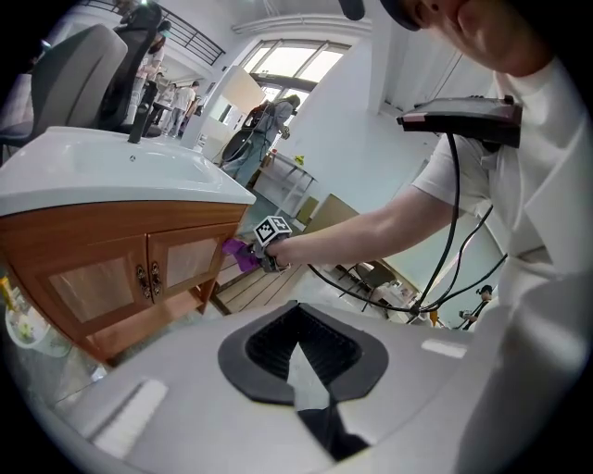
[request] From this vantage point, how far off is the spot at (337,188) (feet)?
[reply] 7.8 ft
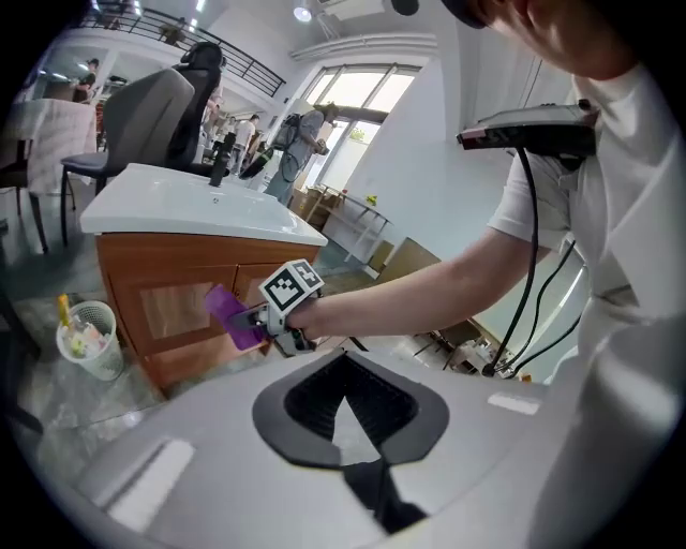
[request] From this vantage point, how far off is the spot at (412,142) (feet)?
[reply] 7.2 ft
